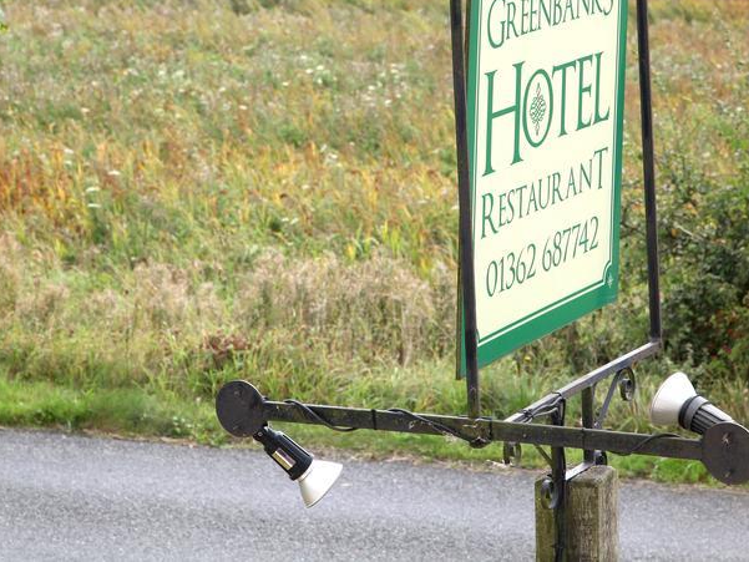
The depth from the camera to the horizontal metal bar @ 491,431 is four hundred sixty-three centimetres.
